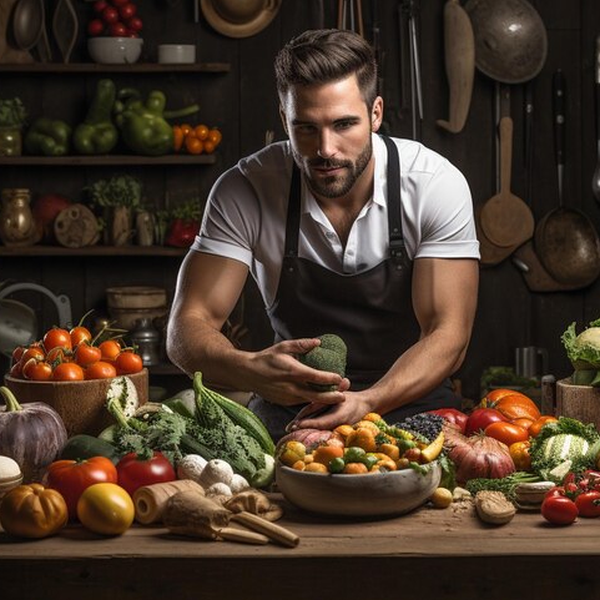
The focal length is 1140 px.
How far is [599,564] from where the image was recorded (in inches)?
66.7

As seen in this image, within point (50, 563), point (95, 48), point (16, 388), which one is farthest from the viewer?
point (95, 48)

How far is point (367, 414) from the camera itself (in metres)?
2.11

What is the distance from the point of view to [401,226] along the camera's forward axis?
288cm

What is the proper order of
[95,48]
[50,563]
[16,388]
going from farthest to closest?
[95,48]
[16,388]
[50,563]

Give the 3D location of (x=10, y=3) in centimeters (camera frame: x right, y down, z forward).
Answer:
(-126, -129, 499)

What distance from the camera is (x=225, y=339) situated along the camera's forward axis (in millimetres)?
2675

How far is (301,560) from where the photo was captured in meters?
1.71

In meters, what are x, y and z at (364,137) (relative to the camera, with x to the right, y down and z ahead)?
(0.15, -0.37, 2.62)

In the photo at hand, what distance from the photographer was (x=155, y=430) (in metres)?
2.10

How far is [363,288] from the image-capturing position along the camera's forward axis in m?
2.92

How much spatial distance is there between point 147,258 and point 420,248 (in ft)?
8.39

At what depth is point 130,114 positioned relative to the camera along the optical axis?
4930 mm

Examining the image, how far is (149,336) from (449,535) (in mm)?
3247

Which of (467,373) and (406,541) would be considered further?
(467,373)

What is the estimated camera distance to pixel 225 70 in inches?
196

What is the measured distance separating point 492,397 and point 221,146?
281cm

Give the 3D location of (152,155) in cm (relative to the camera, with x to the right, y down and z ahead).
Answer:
(-64, -63, 496)

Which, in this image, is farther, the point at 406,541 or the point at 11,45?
the point at 11,45

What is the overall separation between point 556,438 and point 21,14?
359 centimetres

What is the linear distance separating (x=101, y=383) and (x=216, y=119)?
301cm

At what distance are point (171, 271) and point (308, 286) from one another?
2.35 metres

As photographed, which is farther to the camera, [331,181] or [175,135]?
[175,135]
